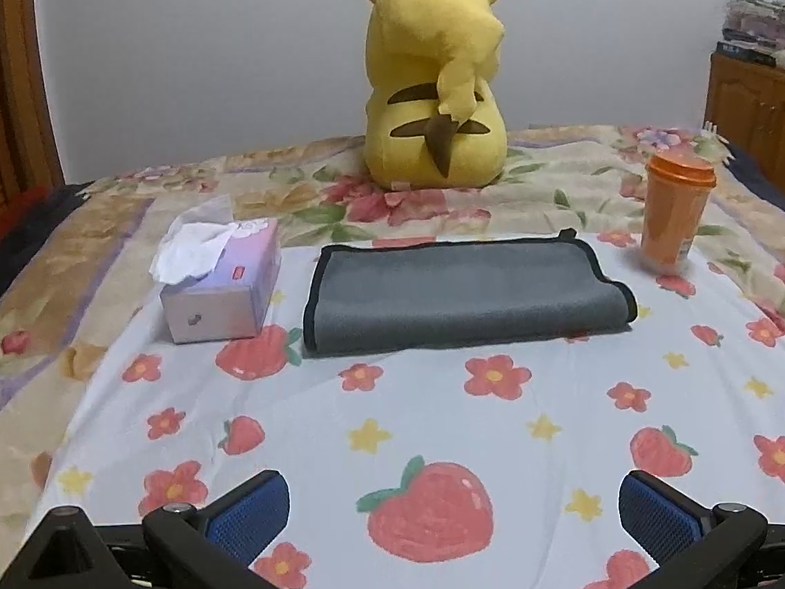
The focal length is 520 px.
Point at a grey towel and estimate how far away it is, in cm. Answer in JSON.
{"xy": [464, 297], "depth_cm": 47.9}
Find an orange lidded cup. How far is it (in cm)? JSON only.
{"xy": [674, 210], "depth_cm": 51.0}
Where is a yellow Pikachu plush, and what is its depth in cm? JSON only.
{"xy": [436, 79], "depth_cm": 70.1}
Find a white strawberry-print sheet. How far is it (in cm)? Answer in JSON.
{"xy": [453, 431], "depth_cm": 36.1}
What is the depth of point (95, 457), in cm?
31.4
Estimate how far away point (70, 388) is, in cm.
39.6
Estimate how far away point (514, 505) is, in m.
0.31
